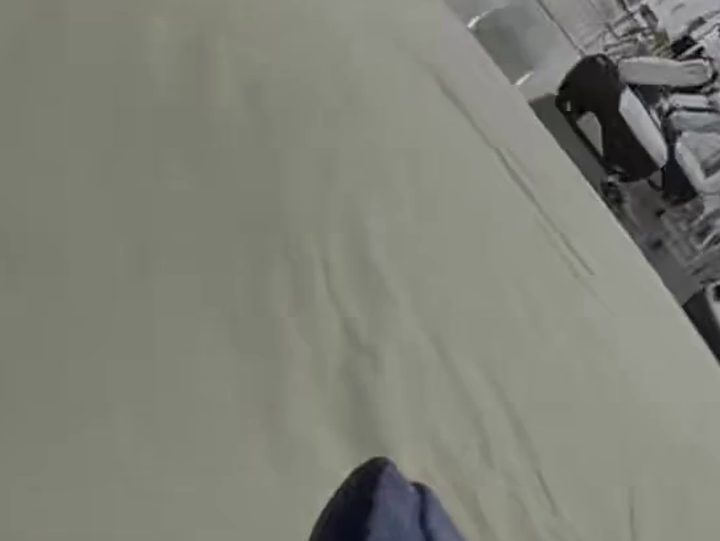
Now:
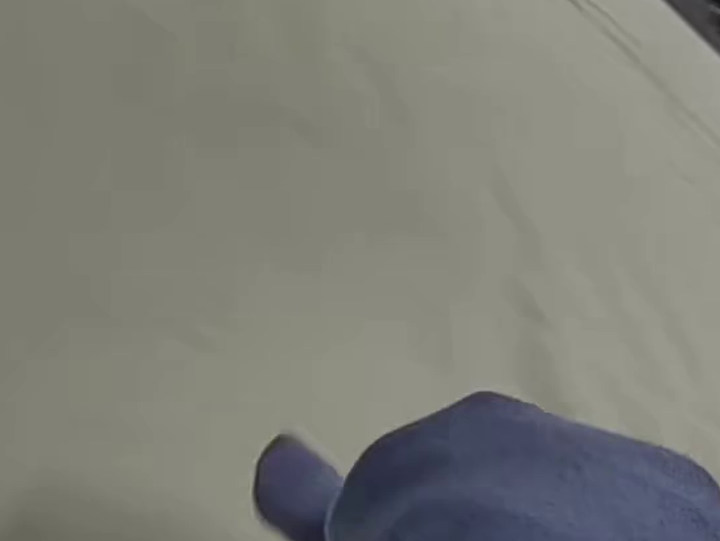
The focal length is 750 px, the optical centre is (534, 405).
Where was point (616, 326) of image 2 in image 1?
[456, 382]
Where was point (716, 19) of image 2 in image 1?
[606, 183]
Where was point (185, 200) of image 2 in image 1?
[53, 154]
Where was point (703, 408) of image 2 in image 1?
[538, 478]
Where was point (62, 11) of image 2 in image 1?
out of view
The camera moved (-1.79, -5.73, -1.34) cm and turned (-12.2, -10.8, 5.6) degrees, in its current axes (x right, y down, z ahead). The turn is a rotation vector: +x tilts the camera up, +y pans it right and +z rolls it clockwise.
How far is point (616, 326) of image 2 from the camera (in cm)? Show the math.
Same point in image 1: (456, 382)
Lens distortion: small
With the camera's turn undone = (456, 382) rotated by (12.2, 10.8, -5.6) degrees = (588, 220)
Disparity in y = 220 - 326 = -106 px
Pixels from centre = 220 - 405 = -185 px
Depth = (focal length * move down - pixels from centre * move ahead) / disparity = (750 * (-5.73) - (-185) * (-1.34)) / (-106) = (-4297.5 - 247.9) / (-106) = -4545.4 / (-106) = 42.9 cm
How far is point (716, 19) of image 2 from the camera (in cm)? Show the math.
Same point in image 1: (606, 183)
Lens distortion: too large to triangulate
Estimated depth ≈ 328.5 cm
